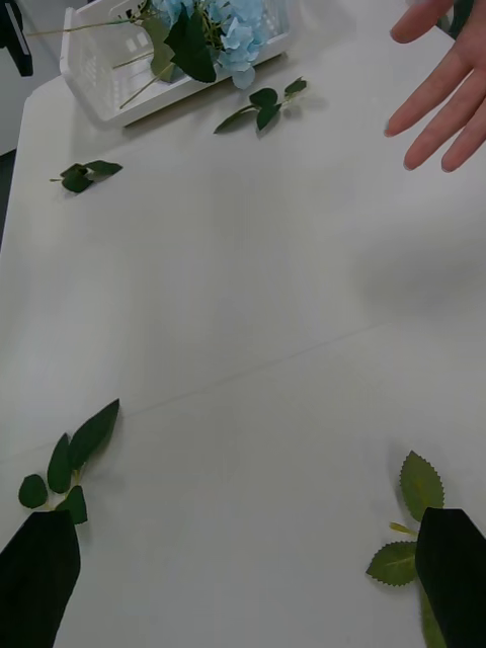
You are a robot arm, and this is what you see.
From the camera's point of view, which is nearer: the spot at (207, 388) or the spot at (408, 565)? the spot at (408, 565)
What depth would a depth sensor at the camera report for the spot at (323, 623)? 0.269 m
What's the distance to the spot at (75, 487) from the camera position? 0.362 m
